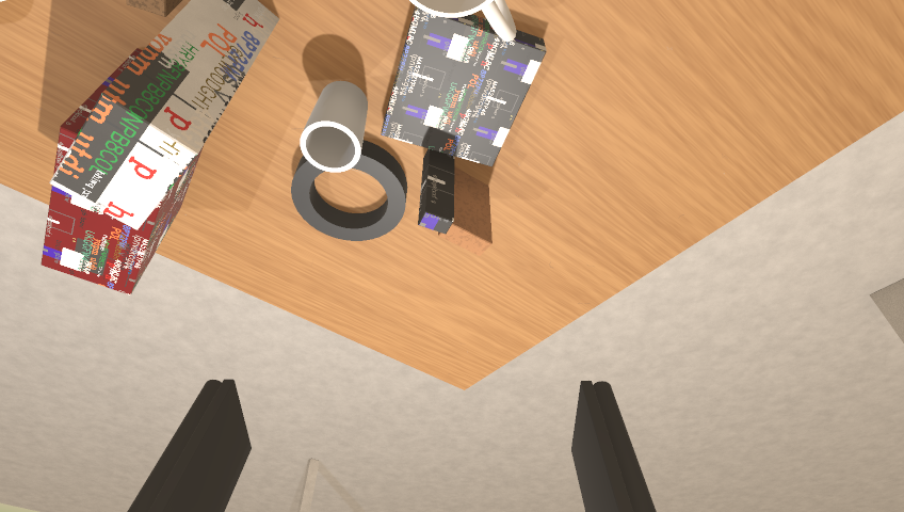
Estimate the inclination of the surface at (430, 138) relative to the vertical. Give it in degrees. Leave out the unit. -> 90
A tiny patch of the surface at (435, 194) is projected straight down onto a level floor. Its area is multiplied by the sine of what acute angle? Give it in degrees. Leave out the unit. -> 0
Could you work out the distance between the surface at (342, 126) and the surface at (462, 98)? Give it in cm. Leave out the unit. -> 10.3
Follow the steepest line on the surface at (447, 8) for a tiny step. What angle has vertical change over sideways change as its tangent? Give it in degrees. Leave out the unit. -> 88
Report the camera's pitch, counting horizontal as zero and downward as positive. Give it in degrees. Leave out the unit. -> 45
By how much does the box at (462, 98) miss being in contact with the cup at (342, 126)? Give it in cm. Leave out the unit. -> 1.5
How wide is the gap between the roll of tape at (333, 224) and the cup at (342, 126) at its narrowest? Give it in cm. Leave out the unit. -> 1.3
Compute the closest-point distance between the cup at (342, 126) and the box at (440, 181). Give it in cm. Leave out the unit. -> 6.2
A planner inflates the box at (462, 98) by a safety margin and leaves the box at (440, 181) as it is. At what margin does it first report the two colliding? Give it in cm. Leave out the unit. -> 1.0
